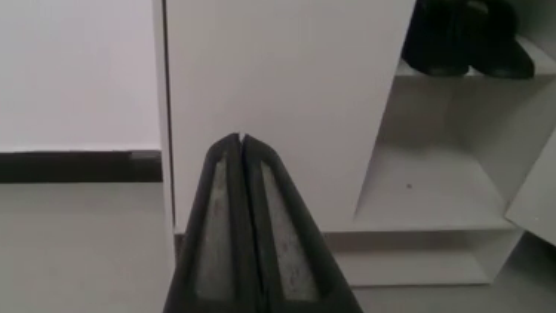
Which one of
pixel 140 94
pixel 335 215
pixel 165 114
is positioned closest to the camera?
pixel 165 114

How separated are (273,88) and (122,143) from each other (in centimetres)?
43.0

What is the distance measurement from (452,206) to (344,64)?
1.115 feet

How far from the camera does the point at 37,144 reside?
81.4 centimetres

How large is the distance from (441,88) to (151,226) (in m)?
0.546

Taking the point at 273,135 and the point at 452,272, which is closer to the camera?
the point at 273,135

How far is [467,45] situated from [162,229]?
0.528 metres

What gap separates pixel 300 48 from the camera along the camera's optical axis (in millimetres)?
493

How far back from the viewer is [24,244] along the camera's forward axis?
75.0cm

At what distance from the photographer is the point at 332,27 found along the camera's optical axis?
48.7 cm

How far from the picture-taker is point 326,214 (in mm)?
655

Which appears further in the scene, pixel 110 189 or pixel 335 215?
pixel 110 189

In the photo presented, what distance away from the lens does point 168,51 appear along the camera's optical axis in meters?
0.457

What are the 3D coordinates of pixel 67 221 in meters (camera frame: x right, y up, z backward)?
(-0.364, -0.113, -0.793)

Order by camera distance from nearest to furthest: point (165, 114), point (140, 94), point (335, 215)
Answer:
1. point (165, 114)
2. point (335, 215)
3. point (140, 94)

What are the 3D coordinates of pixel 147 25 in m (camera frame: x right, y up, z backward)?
(-0.198, 0.197, -0.718)

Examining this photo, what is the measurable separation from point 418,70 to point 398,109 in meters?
0.277

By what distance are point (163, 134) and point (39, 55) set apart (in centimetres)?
35.0

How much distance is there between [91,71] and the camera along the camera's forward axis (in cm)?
75.1

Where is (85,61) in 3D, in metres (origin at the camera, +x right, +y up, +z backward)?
(-0.306, 0.151, -0.739)

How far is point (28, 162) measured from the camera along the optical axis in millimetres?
821

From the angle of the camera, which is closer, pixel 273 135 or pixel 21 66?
pixel 273 135

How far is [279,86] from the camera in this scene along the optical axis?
515 millimetres
